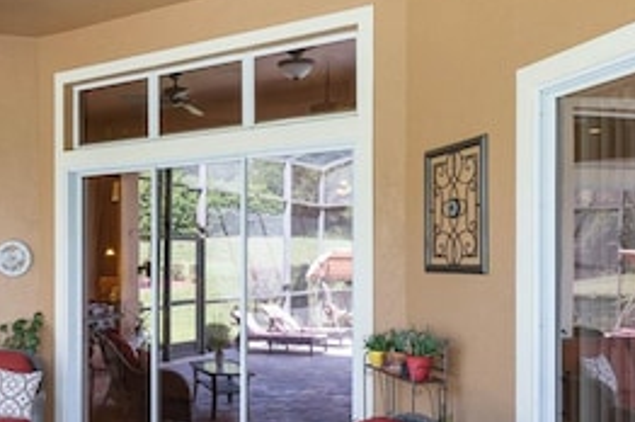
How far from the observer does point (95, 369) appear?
6.03 m

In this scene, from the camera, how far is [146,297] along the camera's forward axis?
5796mm

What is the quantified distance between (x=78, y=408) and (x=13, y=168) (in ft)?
7.28

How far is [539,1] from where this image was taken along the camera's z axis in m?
3.56

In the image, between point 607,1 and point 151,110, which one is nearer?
point 607,1

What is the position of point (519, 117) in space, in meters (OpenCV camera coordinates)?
(0.93, -0.44, 3.69)

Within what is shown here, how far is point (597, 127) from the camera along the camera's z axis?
338 centimetres

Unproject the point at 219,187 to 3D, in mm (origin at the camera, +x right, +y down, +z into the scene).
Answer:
(-785, -174, 5497)

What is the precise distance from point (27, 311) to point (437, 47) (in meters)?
4.01

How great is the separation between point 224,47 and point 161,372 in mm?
2652

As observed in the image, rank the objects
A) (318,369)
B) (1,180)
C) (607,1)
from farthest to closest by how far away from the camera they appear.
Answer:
(1,180) > (318,369) > (607,1)

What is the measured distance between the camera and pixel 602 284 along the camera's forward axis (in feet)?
10.9

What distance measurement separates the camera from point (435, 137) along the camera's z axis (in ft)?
14.5

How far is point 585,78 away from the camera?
333 cm

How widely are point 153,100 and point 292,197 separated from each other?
151cm

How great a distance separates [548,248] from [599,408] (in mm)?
747

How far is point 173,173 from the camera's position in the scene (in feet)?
18.7

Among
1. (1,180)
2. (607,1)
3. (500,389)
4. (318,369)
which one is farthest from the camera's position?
(1,180)

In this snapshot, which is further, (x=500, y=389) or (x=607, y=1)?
(x=500, y=389)

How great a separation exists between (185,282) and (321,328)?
1.25 meters

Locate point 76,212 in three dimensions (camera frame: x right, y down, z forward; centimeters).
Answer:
(-215, 1, 607)

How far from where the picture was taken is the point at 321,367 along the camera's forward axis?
5.03 meters
